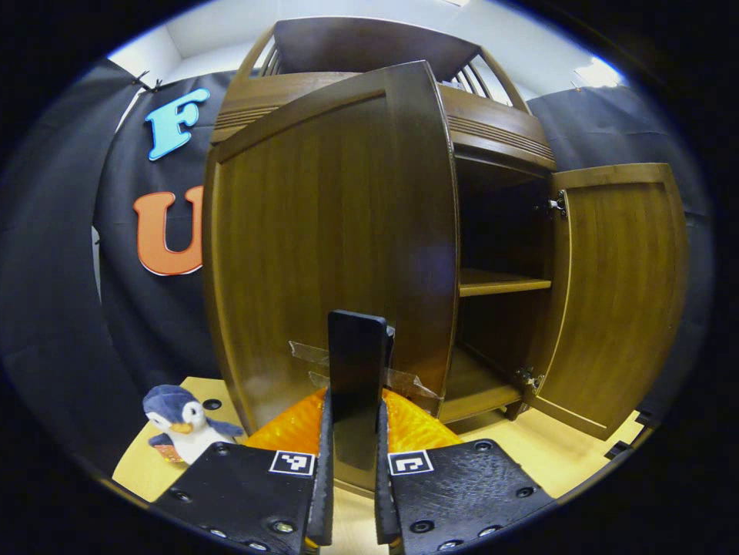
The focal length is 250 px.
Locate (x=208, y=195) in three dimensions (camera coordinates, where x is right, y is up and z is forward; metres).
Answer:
(-0.179, 0.107, 0.220)

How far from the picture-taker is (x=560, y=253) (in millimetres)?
315

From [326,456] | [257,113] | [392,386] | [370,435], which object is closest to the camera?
[326,456]

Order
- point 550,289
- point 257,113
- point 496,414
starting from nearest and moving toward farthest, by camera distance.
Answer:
1. point 257,113
2. point 550,289
3. point 496,414

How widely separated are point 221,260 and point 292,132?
161mm

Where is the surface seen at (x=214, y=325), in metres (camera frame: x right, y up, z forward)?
(-0.184, -0.065, 0.247)

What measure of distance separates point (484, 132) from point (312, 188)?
295mm

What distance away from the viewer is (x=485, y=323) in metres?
0.556

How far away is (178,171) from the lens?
1.700 feet

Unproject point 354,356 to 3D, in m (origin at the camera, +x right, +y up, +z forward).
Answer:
(-0.006, -0.040, 0.105)

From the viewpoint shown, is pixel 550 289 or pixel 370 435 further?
pixel 550 289

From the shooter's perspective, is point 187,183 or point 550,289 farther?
point 187,183

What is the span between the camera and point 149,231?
500 mm

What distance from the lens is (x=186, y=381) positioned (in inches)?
20.43

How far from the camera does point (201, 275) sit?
57.1 cm

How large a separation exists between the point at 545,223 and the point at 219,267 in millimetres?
490

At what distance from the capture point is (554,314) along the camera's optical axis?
327mm

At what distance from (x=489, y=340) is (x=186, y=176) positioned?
3.243ft

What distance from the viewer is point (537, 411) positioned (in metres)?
0.403

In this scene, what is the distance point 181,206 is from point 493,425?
3.369 ft

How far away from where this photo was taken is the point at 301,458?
60 millimetres

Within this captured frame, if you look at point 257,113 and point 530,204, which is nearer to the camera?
point 257,113

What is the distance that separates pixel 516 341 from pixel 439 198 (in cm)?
45.6
